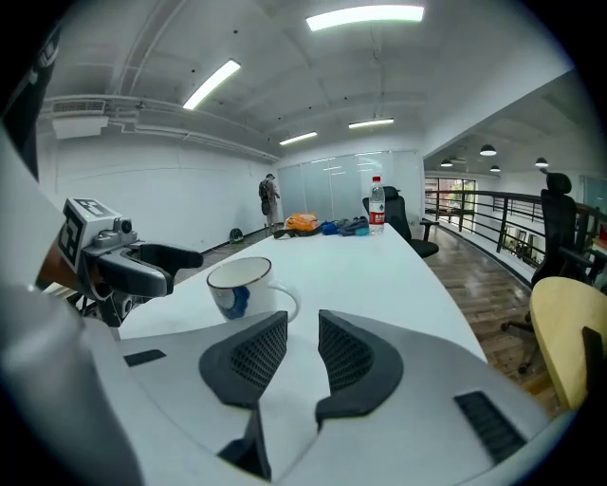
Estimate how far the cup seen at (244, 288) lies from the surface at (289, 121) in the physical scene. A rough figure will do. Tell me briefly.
roughly 564 centimeters
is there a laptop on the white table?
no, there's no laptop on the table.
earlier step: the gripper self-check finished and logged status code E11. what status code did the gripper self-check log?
it logged status code E11.
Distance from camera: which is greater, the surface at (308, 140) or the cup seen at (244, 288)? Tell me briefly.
The surface at (308, 140) is further away.
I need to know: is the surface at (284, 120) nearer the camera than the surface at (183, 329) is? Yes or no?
no
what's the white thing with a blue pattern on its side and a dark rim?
a mug
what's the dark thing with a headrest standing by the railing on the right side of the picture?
an office chair
